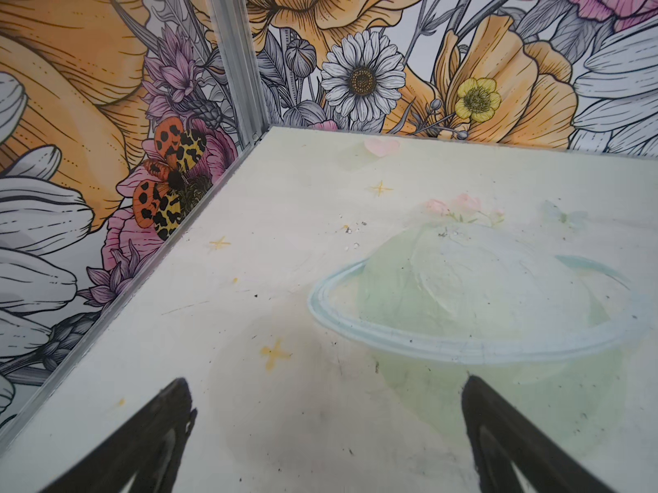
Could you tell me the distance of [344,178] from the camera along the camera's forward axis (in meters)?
0.36

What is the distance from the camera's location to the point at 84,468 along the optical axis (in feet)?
0.20

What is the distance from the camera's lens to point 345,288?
253mm

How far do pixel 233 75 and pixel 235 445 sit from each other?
458mm

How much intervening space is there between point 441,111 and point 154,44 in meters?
0.39

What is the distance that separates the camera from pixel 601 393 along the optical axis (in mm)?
189

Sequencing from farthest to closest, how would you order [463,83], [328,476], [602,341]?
1. [463,83]
2. [602,341]
3. [328,476]

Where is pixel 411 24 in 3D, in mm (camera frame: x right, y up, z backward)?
(109, 272, -355)

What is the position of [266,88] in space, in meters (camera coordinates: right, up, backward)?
(-0.108, 0.255, -0.470)

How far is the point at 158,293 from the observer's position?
0.858 feet

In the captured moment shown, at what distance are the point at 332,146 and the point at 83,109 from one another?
11.11 inches

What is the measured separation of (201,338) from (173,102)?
277 millimetres

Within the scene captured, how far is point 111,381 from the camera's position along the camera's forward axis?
0.699 feet

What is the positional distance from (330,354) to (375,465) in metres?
0.07

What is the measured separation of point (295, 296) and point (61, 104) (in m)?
0.25

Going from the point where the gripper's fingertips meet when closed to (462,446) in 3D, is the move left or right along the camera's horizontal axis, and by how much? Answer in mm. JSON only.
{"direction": "right", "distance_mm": 84}

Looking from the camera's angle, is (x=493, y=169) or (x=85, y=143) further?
(x=493, y=169)

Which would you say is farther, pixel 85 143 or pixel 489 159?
pixel 489 159

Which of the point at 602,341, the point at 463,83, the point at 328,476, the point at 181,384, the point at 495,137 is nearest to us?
the point at 181,384

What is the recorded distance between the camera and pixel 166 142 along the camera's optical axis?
34.1 cm

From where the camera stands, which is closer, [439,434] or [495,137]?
[439,434]

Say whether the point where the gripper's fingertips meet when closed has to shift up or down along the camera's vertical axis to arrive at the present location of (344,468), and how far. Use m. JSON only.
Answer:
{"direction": "down", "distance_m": 0.078}

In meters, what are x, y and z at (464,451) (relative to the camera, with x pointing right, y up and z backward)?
(0.083, -0.118, -0.173)

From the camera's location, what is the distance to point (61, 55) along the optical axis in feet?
0.75

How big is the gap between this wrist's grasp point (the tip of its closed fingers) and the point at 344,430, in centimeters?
11.0

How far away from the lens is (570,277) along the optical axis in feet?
0.81

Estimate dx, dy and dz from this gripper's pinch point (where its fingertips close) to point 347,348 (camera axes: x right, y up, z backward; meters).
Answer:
(0.015, -0.026, -0.123)
